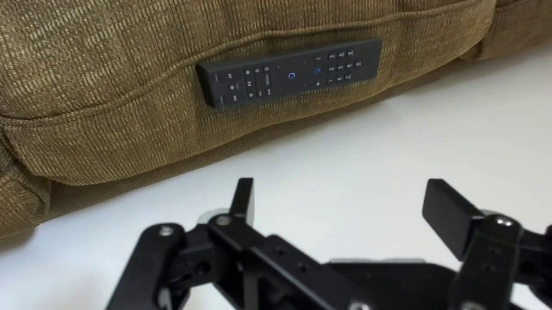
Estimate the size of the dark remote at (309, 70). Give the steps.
True size ≈ 18.5 cm
Edge pixels: (201, 86), (379, 61)
Size in the image = sqrt((379 - 201)^2 + (86 - 61)^2) = 180 px
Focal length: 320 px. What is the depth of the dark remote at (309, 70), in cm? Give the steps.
Depth = focal length * true size / size in the image = 320 * 18.5 / 180 = 32.9 cm
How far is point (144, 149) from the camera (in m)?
0.325
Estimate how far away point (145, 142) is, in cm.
32.0
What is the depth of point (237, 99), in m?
0.312
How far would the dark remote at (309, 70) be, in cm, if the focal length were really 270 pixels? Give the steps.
Depth = focal length * true size / size in the image = 270 * 18.5 / 180 = 27.8 cm
